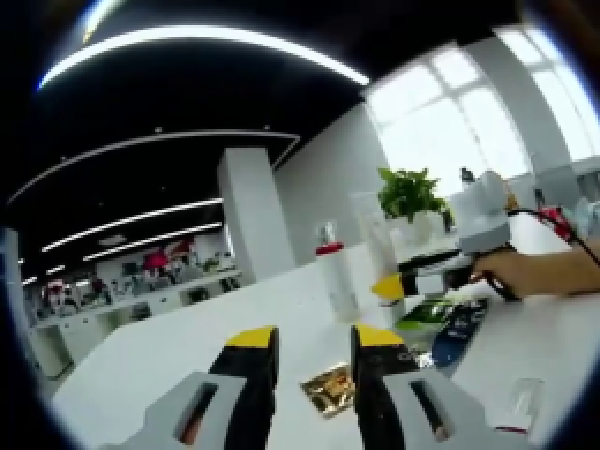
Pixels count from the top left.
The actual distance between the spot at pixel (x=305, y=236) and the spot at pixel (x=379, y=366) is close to thirteen feet.
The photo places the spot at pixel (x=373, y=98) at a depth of seven feet.
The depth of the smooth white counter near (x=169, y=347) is one foot.
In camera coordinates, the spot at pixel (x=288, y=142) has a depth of eleven feet.
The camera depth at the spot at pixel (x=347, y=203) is ten feet.
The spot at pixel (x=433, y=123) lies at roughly six feet from the camera.
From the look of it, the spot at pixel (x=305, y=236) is thirteen feet from the camera.
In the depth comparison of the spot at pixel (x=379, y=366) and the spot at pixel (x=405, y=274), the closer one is the spot at pixel (x=379, y=366).
